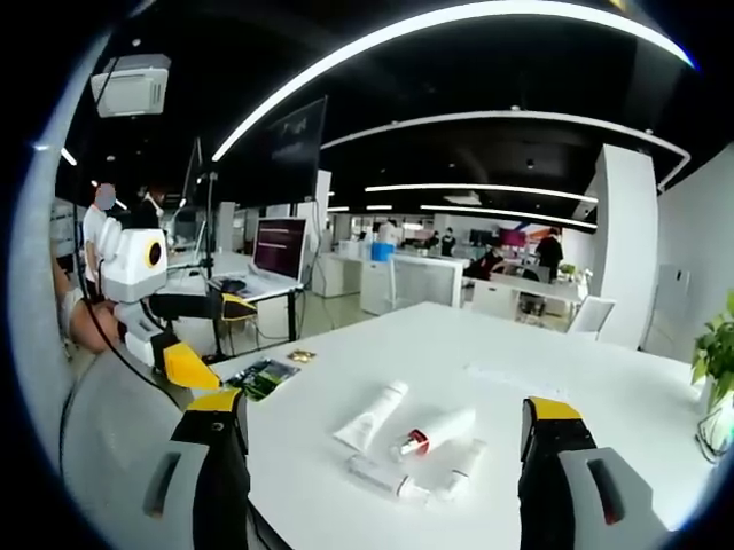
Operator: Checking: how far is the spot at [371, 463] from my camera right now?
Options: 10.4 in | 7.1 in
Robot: 10.4 in
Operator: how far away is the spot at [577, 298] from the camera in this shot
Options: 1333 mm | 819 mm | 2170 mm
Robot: 2170 mm
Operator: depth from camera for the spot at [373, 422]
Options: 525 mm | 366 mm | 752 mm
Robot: 366 mm
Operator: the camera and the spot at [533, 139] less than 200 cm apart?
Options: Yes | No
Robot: No
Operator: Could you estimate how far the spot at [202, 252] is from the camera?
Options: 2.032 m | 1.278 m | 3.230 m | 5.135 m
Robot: 1.278 m
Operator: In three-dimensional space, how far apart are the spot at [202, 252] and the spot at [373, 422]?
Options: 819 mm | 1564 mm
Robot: 1564 mm
